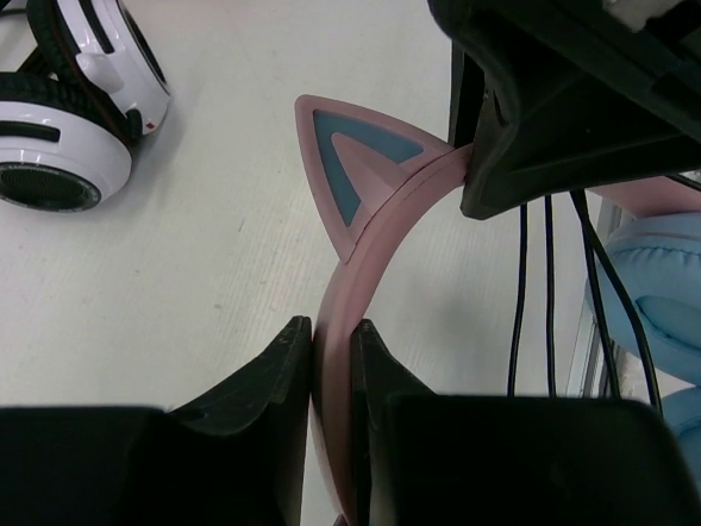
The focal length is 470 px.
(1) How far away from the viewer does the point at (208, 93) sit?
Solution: 37.3 centimetres
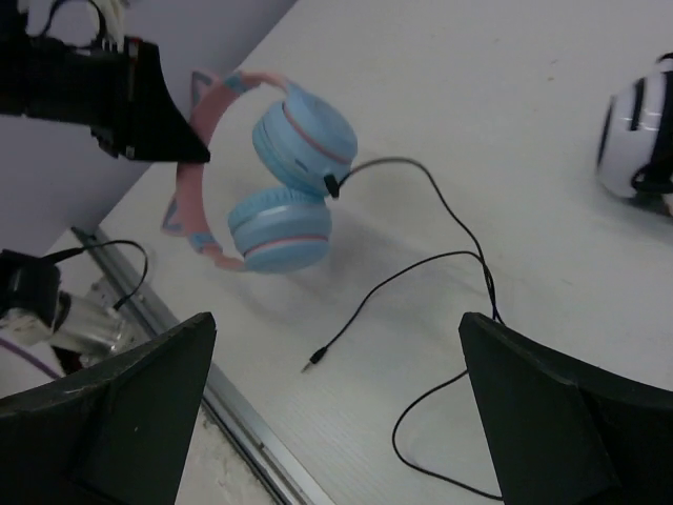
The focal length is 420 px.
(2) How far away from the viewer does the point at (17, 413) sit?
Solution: 6.3 centimetres
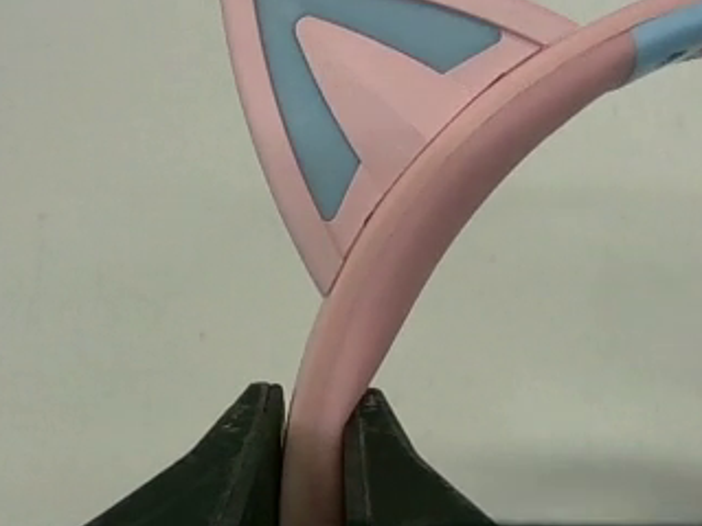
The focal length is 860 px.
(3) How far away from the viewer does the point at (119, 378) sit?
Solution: 42.4 centimetres
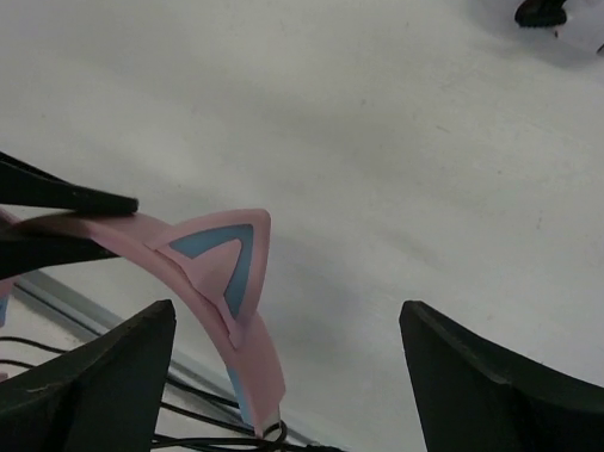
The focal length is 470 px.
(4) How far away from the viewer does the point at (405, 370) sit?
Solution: 38.0 centimetres
